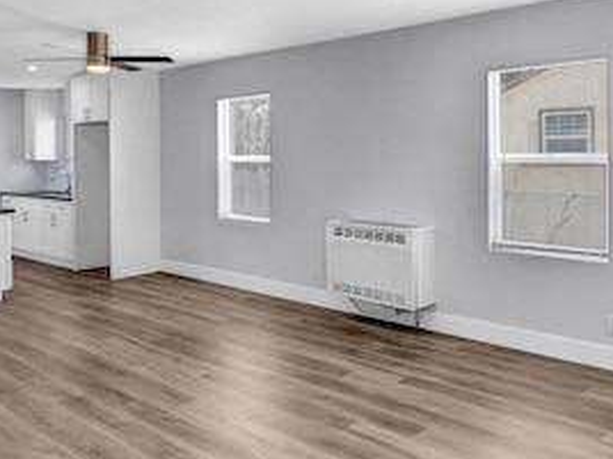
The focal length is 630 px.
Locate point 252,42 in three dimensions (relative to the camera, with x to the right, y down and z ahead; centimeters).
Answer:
(-48, -176, 575)

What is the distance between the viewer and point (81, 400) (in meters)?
3.93

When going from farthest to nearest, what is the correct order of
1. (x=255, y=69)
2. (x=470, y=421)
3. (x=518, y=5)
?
(x=255, y=69) → (x=518, y=5) → (x=470, y=421)

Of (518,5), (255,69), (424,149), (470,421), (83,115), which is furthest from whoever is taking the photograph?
(83,115)

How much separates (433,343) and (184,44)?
11.5 ft

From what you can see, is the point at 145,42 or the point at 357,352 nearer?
the point at 357,352

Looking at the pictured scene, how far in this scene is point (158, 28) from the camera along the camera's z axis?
512 centimetres

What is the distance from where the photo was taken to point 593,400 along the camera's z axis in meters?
3.53

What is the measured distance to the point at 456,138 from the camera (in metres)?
4.70

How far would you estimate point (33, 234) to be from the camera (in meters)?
9.02

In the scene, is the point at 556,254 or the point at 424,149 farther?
the point at 424,149

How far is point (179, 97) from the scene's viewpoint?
7.41m

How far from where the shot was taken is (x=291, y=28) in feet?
16.6

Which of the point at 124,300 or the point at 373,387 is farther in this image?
the point at 124,300

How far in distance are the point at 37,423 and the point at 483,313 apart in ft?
9.60

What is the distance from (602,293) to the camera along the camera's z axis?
3.95 metres

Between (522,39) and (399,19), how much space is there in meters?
0.99

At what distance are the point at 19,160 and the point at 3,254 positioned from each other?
4.12 m

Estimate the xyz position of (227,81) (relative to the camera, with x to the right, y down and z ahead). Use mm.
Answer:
(-820, -1623, 6745)

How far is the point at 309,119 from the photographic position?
588 centimetres

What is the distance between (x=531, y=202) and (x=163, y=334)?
120 inches

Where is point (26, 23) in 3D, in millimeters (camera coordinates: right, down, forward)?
(-2150, -1626, 5004)

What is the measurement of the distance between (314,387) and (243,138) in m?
3.63
